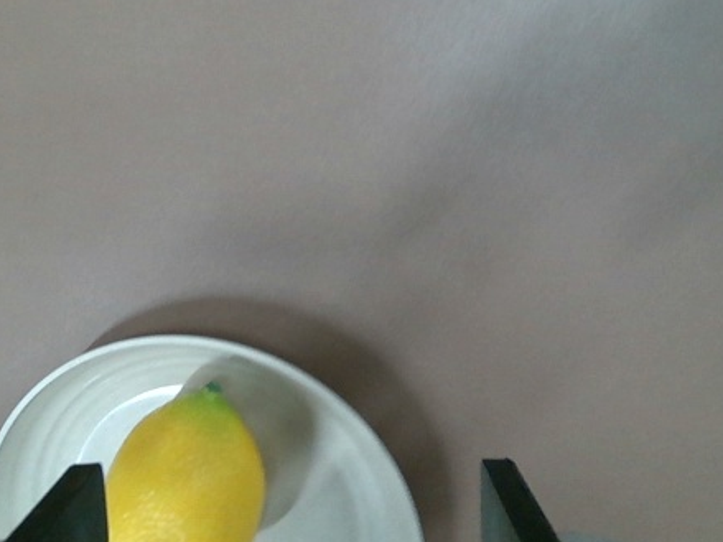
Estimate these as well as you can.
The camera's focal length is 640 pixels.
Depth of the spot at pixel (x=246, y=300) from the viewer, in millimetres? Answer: 281 mm
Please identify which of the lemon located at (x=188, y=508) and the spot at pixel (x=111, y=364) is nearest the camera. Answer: the lemon located at (x=188, y=508)
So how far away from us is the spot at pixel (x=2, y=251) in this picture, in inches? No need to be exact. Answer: 11 in
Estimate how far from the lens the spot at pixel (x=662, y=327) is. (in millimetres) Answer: 264 mm
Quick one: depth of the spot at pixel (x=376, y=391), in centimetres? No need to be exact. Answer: 28 cm
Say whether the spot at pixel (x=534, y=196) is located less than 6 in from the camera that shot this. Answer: no
